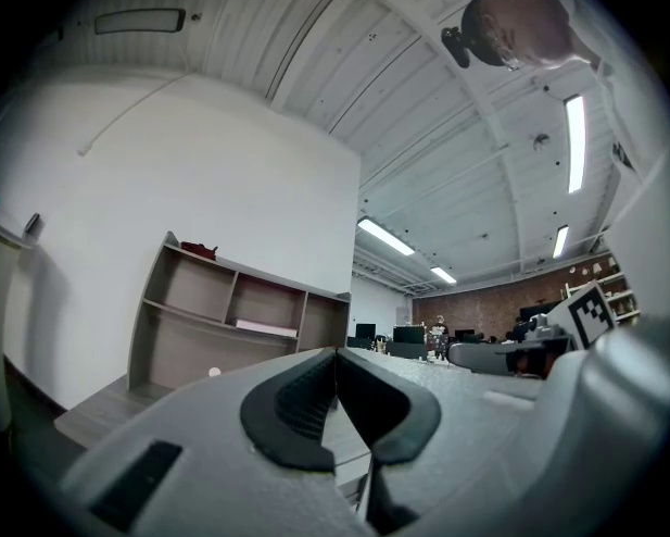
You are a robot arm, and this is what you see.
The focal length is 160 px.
Identify the one closer to the camera: the spot at pixel 430,154 or the spot at pixel 392,209.
spot at pixel 430,154
Identify the one closer to the camera: the spot at pixel 437,161 or the spot at pixel 269,135.
spot at pixel 269,135
Identify the one closer to the camera: the spot at pixel 457,254 or the spot at pixel 424,302.
spot at pixel 457,254
Checking: how far is the spot at pixel 403,259 from my camera right now? Give it in m. Leave out the unit.
3.7
How far is the spot at pixel 457,254 from the spot at pixel 430,154? Give it in m. Leave out the unit.
2.6
